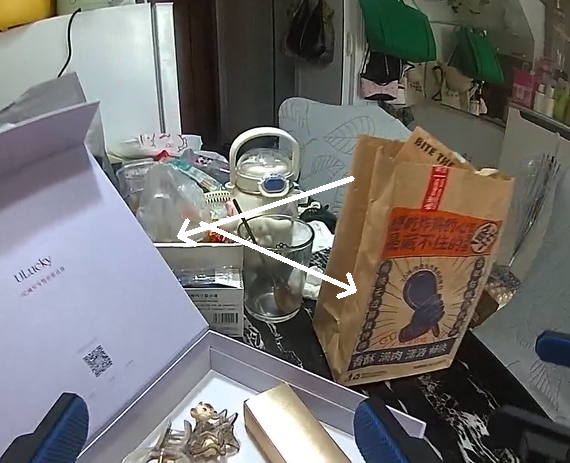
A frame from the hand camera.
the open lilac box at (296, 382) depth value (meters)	0.31
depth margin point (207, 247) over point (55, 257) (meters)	0.13
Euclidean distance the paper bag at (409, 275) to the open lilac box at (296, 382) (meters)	0.14
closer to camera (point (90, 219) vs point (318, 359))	point (90, 219)
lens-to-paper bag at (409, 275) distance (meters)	0.31
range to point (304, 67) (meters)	2.30
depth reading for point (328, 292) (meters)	0.38
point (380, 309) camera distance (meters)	0.32
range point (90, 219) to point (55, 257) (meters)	0.05
